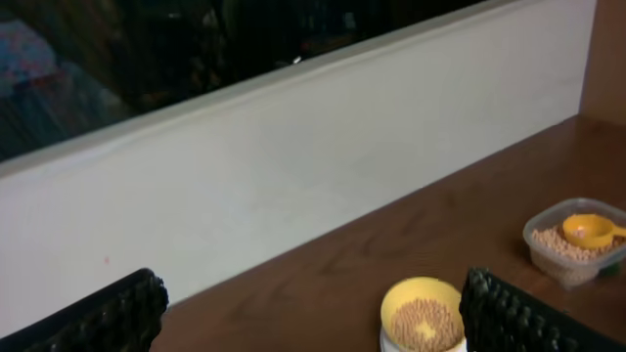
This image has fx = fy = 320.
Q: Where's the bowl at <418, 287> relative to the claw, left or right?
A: Right
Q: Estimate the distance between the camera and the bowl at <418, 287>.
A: 0.484 m
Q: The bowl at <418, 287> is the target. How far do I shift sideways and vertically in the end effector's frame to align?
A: 0.158 m right, then 0.294 m down
